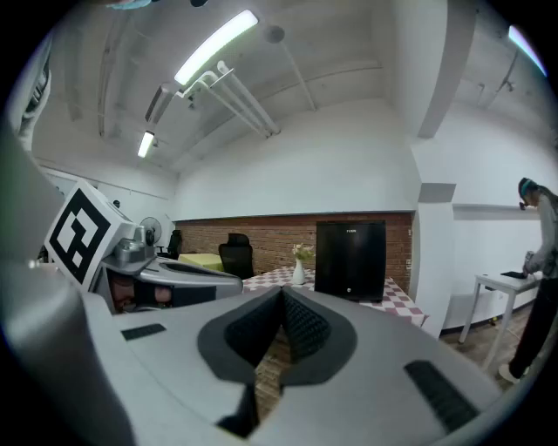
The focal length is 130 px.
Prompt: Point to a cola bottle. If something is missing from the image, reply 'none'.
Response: none

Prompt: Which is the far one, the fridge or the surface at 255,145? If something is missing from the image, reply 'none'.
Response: The surface at 255,145

